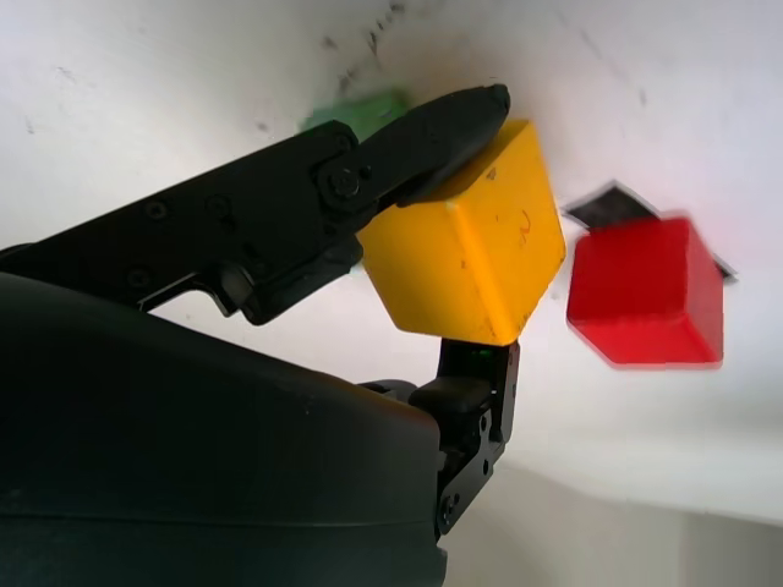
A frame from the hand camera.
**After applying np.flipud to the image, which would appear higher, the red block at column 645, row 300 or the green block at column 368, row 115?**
the red block

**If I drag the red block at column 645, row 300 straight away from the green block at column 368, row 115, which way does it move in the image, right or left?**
right

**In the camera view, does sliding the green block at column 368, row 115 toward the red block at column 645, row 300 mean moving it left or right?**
right

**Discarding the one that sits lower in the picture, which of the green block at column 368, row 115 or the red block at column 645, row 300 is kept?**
the green block

